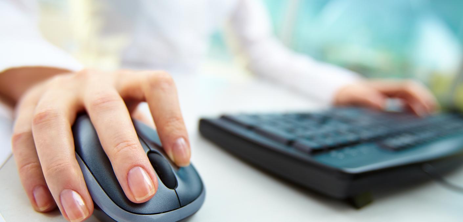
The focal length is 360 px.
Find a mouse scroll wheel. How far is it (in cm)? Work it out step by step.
Location: (163, 170)
Endpoints: (151, 152), (175, 188)
Size in the image = √((175 − 151)² + (188 − 152)²) = 43 px
True size ≈ 1.8 cm
Distance = focal length × true size ÷ size in the image = 360 × 1.8 ÷ 43 = 15.1 cm
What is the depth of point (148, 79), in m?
0.18
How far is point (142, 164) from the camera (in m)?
0.14
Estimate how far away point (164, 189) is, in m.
0.14
